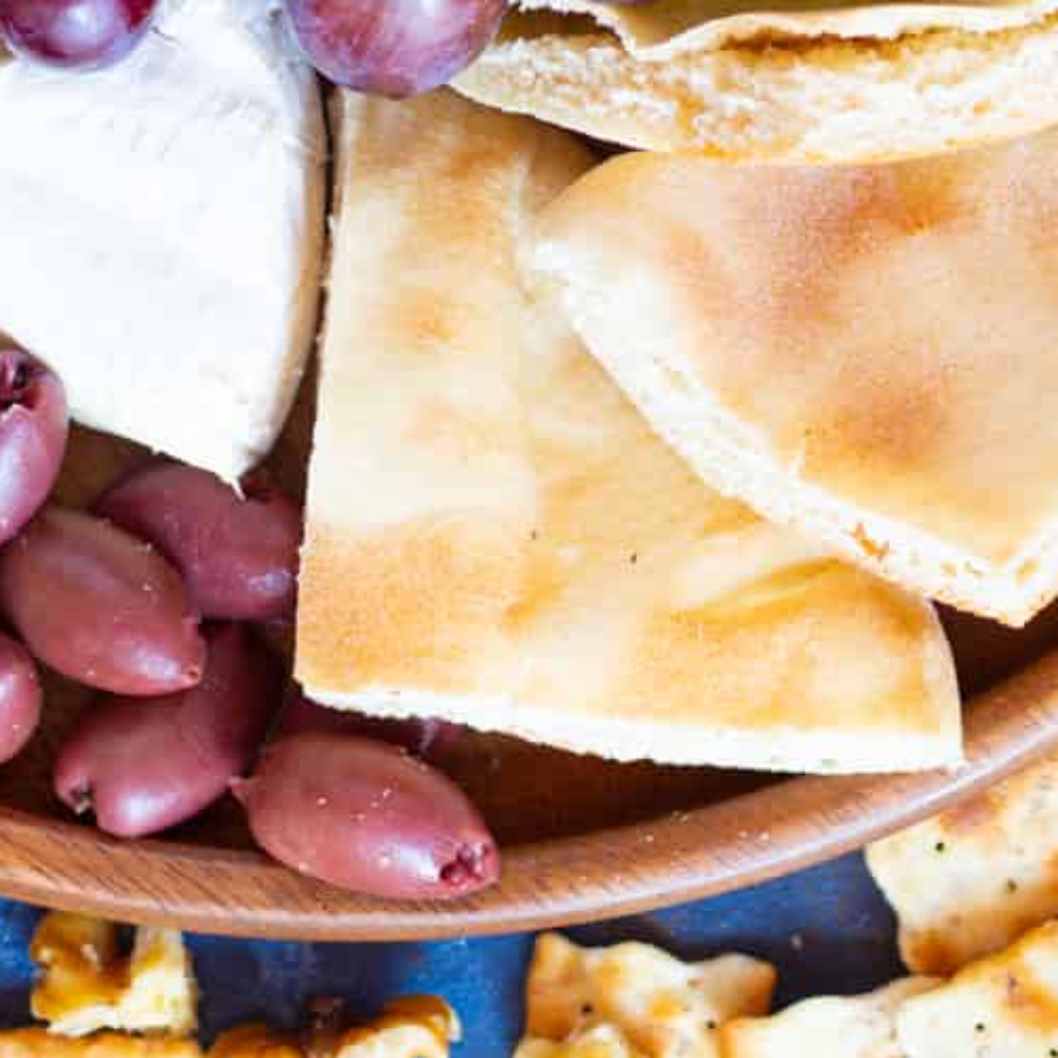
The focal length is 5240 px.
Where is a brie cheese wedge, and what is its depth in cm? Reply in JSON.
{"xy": [93, 213], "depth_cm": 50.7}
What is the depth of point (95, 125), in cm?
50.6
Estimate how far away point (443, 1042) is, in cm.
54.6
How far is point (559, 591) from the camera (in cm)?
51.2
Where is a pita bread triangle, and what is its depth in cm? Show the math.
Pixel: (557, 502)
Opposite edges: (338, 199), (791, 768)
Size in the image = sqrt((791 - 338)^2 + (768 - 199)^2) = 727 px
Physical size: about 7.1 cm
Depth = focal length * physical size / size in the image = 5240 * 7.1 / 727 = 51.2 cm
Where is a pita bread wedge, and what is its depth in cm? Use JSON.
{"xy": [959, 331], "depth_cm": 50.6}
